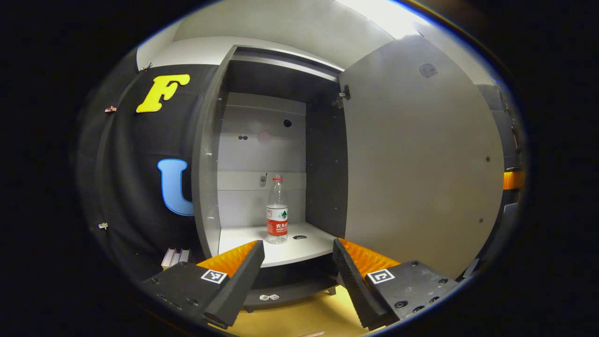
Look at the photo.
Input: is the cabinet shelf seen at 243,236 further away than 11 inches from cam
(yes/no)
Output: yes
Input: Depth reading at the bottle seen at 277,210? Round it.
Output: The camera's distance to the bottle seen at 277,210 comes out to 16 inches.
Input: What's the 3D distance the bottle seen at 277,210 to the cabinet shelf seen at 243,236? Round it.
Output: The segment joining the bottle seen at 277,210 and the cabinet shelf seen at 243,236 has a length of 7 inches.
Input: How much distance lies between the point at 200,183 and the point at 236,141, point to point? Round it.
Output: Measured in 3D, the distance from the point at 200,183 to the point at 236,141 is 14 inches.
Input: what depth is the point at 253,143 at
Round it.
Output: Along the camera's viewing axis, the point at 253,143 is 22 inches out.
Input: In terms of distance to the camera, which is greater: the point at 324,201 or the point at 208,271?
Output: In this photo, of the point at 324,201 and the point at 208,271, the more distant one is the point at 324,201.
